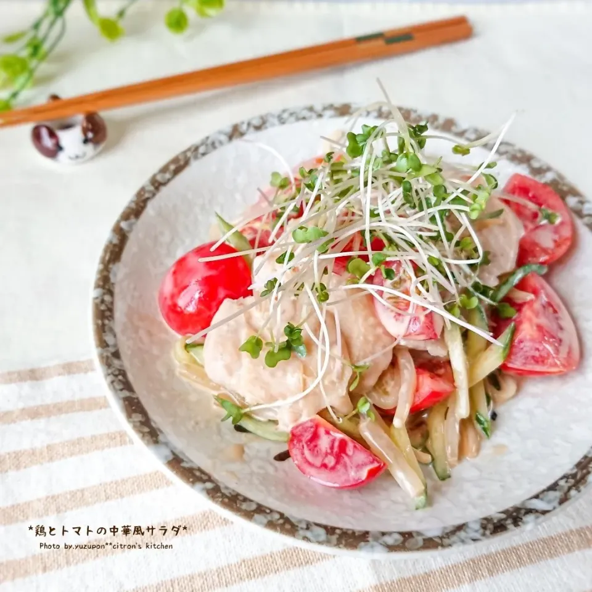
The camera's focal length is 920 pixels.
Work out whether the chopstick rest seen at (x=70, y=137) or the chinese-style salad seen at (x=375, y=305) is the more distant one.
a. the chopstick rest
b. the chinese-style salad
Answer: a. the chopstick rest
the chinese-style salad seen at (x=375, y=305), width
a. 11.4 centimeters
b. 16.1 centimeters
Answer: b. 16.1 centimeters
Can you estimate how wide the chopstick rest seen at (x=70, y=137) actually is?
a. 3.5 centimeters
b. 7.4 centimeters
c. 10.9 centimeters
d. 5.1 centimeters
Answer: a. 3.5 centimeters
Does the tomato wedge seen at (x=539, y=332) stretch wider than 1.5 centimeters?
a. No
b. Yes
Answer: b. Yes
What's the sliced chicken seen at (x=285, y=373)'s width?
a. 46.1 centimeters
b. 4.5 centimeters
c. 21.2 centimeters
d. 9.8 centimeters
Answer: b. 4.5 centimeters
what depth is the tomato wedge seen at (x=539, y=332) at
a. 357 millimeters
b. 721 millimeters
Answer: a. 357 millimeters
